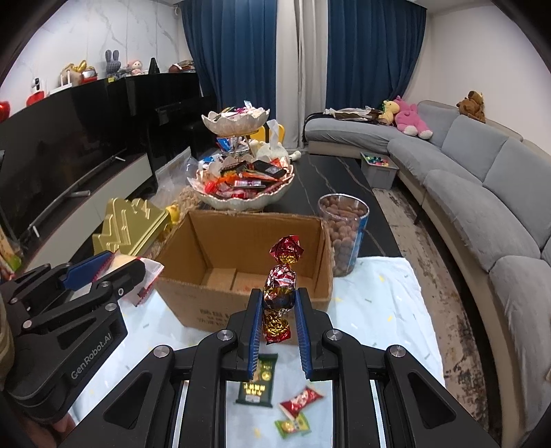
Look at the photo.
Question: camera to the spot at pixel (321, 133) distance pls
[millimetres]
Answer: It's roughly 1638 mm from the lens.

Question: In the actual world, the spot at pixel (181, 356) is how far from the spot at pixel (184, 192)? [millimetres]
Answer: Straight line: 683 mm.

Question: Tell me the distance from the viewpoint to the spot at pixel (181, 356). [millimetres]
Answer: It's about 64 mm away.

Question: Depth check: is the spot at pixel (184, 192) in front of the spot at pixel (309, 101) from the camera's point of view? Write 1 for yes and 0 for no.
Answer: 1

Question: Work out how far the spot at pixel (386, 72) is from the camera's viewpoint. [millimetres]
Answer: The spot at pixel (386, 72) sits about 1682 mm away.

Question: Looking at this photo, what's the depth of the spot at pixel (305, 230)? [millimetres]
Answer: Maybe 330 mm.

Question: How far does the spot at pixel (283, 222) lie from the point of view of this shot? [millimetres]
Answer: Maybe 326 mm.

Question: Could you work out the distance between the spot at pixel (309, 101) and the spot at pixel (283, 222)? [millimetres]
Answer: Somewhere around 2398 mm.

